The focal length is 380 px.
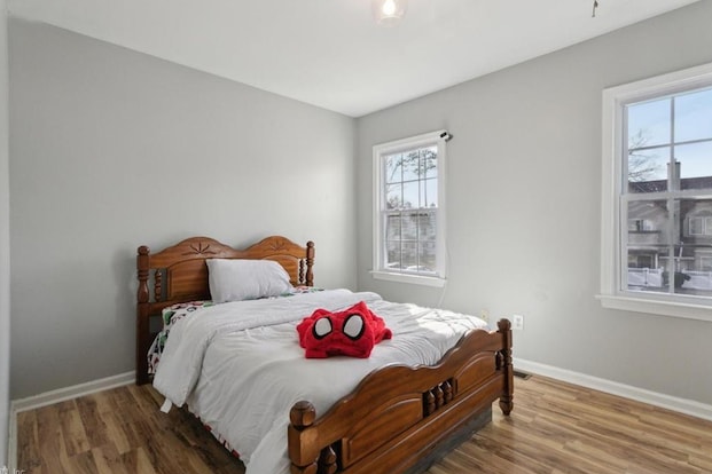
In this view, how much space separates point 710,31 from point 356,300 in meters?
2.80

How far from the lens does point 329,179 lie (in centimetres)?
429

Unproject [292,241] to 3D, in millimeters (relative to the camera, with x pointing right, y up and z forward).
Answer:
(-658, -41, 3943)

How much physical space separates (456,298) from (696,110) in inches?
86.2

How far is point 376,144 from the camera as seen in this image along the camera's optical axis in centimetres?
432

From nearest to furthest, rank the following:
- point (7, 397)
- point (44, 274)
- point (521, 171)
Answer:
point (7, 397) < point (44, 274) < point (521, 171)

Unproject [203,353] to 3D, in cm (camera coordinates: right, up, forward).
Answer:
(-82, -62, 203)

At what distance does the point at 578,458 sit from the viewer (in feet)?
6.38

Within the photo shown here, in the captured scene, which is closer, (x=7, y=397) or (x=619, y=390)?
(x=7, y=397)

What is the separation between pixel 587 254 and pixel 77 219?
3673 mm

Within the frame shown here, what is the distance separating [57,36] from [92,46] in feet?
0.64

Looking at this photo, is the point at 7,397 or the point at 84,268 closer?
the point at 7,397

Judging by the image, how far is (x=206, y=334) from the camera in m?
2.08

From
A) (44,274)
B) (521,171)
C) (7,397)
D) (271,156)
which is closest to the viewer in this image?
(7,397)

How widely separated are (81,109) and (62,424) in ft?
6.84

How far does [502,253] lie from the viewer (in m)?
3.28

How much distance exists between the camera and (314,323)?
182 centimetres

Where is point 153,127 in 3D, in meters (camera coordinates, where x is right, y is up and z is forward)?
(-1.61, 0.87, 2.99)

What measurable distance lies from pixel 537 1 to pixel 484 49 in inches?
23.8

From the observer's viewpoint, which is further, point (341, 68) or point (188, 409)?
point (341, 68)

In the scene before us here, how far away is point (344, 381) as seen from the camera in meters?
1.51

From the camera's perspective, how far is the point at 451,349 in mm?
1985

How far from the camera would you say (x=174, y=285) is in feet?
9.78
